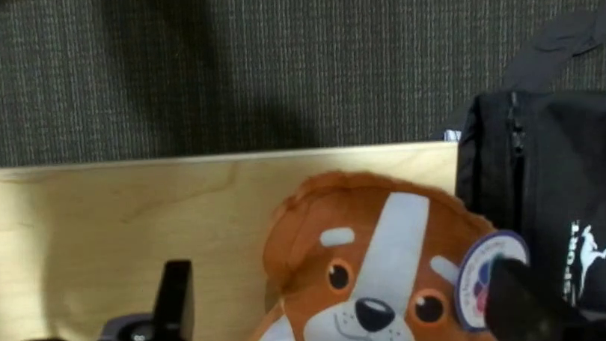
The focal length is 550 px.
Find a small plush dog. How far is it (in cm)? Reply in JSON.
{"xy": [360, 335], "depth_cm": 19.8}
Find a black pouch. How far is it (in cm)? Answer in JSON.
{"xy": [583, 163], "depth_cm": 22.4}
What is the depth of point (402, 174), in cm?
25.1
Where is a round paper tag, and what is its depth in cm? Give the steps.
Location: (499, 245)
Edge pixels: (458, 318), (513, 232)
Apparent size = √((513 - 458)² + (318 - 232)²) = 102 px
Physical size ≈ 3.5 cm
Depth = focal length × physical size / apparent size = 550 × 3.5 / 102 = 18.9 cm
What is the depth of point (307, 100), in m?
1.013
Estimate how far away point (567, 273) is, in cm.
23.3
